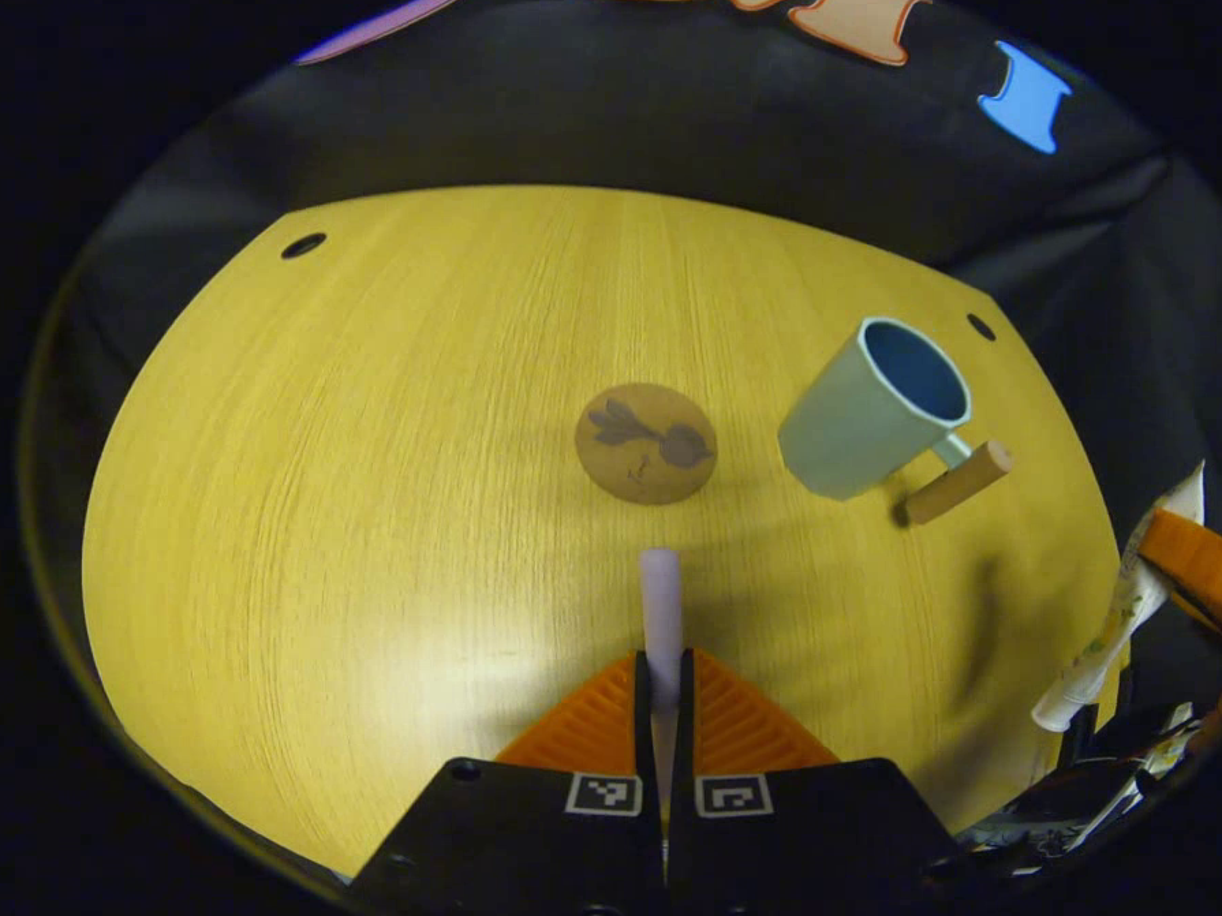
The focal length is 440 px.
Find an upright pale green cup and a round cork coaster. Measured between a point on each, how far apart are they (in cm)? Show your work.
Upright pale green cup: at (877, 408), depth ≈ 18.7 cm
Round cork coaster: at (646, 442), depth ≈ 25.0 cm
Difference across the image ≈ 11.2 cm
Depth difference = 25.0 - 18.7 = 6.3 cm
Distance = √(difference across the image² + depth difference²) = √(11.2² + 6.3²) = 12.9 cm
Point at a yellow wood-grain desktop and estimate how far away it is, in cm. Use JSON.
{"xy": [344, 503], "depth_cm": 19.1}
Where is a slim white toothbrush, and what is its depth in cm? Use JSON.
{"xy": [661, 604], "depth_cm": 13.4}
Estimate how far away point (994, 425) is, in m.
0.344
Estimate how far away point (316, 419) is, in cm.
20.5
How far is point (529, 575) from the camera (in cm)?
20.2
